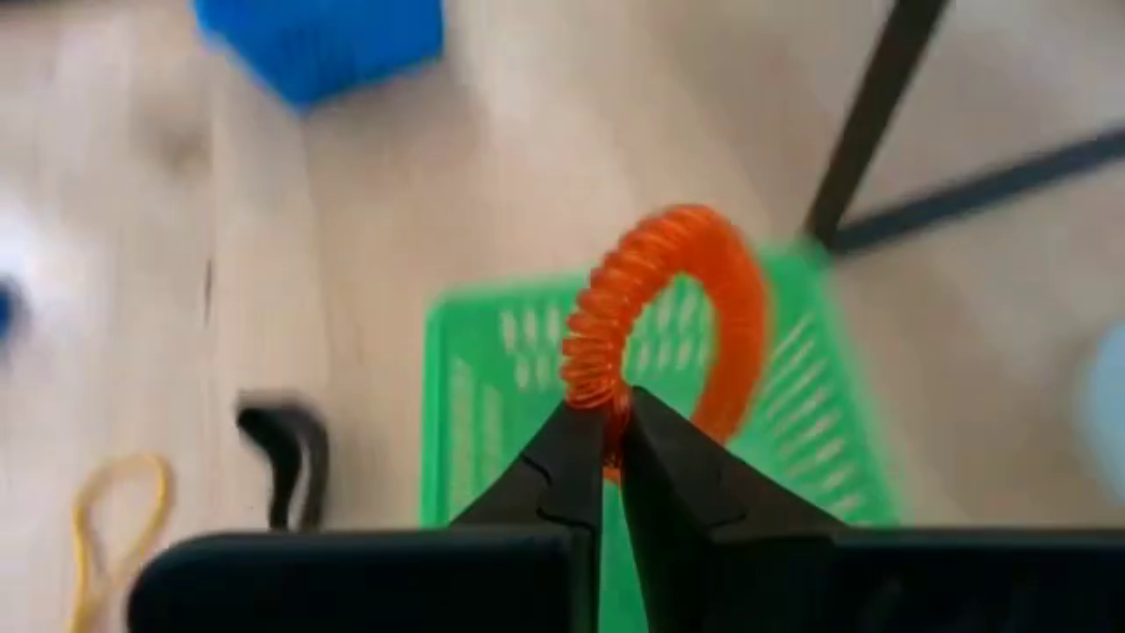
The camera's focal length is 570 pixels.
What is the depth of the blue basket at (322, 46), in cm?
27.2
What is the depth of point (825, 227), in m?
0.21
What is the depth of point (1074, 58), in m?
0.26
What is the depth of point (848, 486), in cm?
14.2
